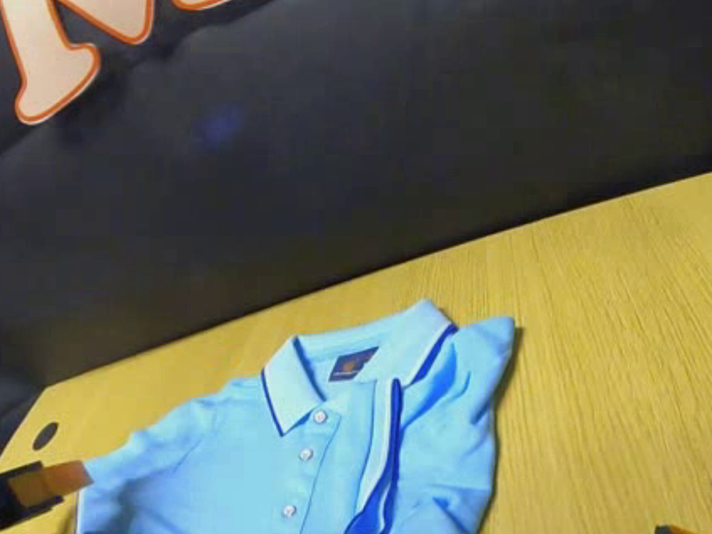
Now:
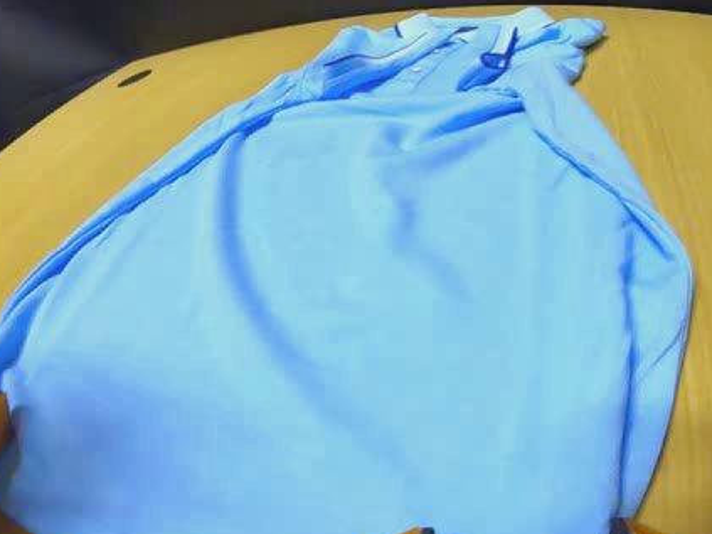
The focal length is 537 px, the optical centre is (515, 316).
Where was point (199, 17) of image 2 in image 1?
[74, 344]
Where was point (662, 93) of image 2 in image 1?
[626, 493]
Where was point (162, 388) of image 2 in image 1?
out of view
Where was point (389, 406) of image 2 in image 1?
out of view
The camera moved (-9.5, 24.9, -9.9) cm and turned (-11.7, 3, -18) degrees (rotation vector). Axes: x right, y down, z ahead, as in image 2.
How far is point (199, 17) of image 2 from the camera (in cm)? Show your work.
Same point in image 1: (74, 344)
Lens distortion: too large to triangulate
Depth by eye: about 55.2 cm
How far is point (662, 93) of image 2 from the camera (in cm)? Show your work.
Same point in image 1: (626, 493)
Lens distortion: too large to triangulate
Depth by eye: about 36.6 cm
